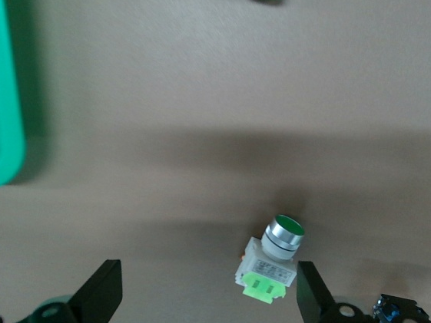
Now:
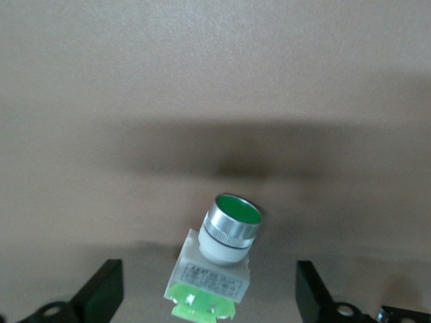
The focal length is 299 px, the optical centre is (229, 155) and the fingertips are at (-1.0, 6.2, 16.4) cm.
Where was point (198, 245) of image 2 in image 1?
[261, 247]
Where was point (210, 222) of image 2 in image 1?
[272, 232]
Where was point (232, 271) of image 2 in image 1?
[285, 265]
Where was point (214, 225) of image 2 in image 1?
[274, 234]
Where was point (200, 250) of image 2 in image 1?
[263, 251]
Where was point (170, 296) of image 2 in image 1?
[242, 282]
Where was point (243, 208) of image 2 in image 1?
[291, 223]
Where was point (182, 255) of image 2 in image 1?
[252, 254]
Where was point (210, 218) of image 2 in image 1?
[271, 229]
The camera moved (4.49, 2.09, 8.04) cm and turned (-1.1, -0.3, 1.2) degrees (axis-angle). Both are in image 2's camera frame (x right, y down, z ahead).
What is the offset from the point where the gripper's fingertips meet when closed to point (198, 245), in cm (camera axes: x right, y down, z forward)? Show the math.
Same point in image 1: (261, 247)
Lens distortion: small
With the camera's turn undone = (261, 247) rotated by (1.1, 0.3, -1.2) degrees = (264, 240)
Parallax in x = 264 - 198 = 66 px
Pixels from centre = 264 - 229 = 35 px
Depth = (focal length * move right - pixels from centre * move ahead) / parallax = (299 * 4.49 - 35 * 8.04) / 66 = (1342.51 - 281.4) / 66 = 1061.11 / 66 = 16.1 cm
Right of the camera = (x - centre x) * depth / focal length = (198 - 229) * 16.1 / 299 = -1.7 cm
Down from the camera = (y - centre y) * depth / focal length = (245 - 155) * 16.1 / 299 = 4.8 cm
Offset = (right, down, depth) - fingertips = (-1.7, 4.8, 16.1) - (-1.0, 6.2, 16.4) = (-0.7, -1.4, -0.3) cm
Between the fingers? maybe
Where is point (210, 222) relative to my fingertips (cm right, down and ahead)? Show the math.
Same point in image 1: (272, 232)
Lens distortion: small
With the camera's turn undone = (272, 232) rotated by (1.1, 0.3, -1.2) degrees = (275, 225)
Parallax in x = 275 - 210 = 65 px
Pixels from centre = 275 - 229 = 46 px
Depth = (focal length * move right - pixels from centre * move ahead) / parallax = (299 * 4.49 - 46 * 8.04) / 65 = (1342.51 - 369.84) / 65 = 972.67 / 65 = 15.0 cm
Right of the camera = (x - centre x) * depth / focal length = (210 - 229) * 15.0 / 299 = -1.0 cm
Down from the camera = (y - centre y) * depth / focal length = (222 - 155) * 15.0 / 299 = 3.4 cm
Offset = (right, down, depth) - fingertips = (-1.0, 3.4, 15.0) - (-1.0, 6.2, 16.4) = (0.0, -2.8, -1.4) cm
Between the fingers? no
